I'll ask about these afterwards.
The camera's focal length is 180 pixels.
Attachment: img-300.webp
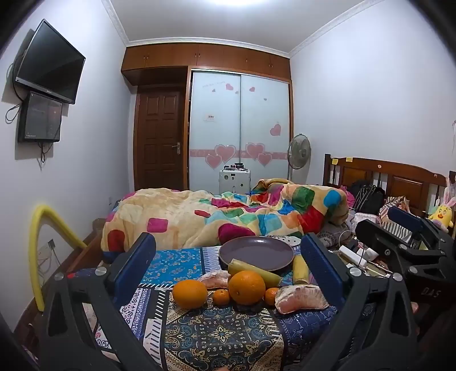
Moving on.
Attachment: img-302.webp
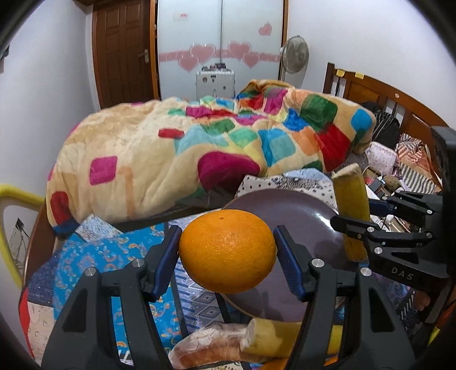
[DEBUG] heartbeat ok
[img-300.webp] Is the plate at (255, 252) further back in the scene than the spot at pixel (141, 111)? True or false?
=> false
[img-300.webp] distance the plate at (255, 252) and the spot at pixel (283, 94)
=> 2.52 m
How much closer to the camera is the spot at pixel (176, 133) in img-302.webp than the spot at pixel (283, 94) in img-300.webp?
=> 1.79 m
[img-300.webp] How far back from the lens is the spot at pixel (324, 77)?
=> 1.58 m
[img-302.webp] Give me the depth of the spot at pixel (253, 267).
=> 0.08 m
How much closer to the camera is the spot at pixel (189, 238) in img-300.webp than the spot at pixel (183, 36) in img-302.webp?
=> 0.63 m
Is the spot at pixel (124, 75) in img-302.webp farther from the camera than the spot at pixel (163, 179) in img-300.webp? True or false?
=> false
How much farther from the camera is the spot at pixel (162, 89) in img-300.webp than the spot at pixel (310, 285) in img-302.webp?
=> 2.45 m
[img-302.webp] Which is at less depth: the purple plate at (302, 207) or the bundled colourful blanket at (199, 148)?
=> the purple plate
